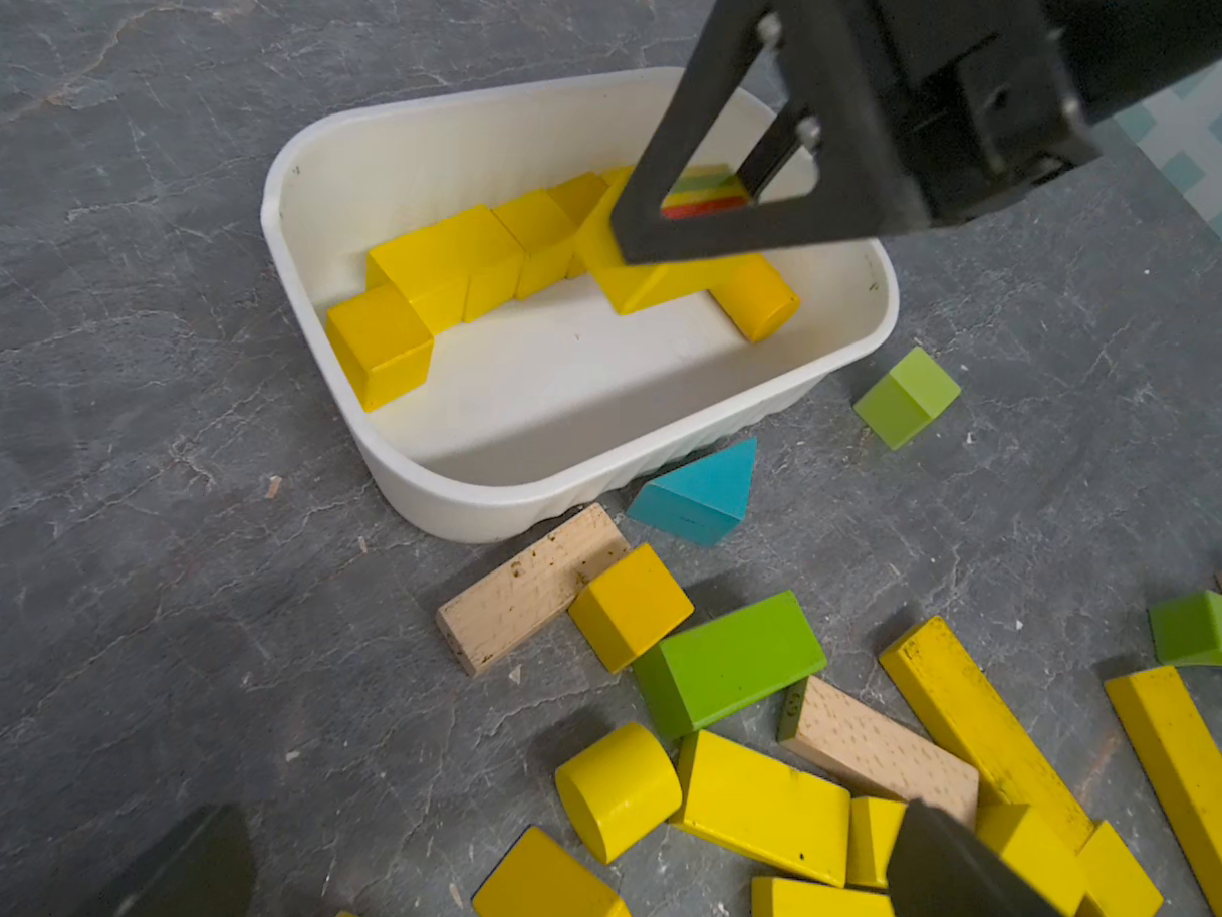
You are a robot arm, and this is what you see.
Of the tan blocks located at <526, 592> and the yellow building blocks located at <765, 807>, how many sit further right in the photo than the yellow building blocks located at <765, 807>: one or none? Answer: none
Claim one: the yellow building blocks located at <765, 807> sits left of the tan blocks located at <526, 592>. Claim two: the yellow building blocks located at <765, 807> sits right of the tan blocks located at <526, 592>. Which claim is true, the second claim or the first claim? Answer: the second claim
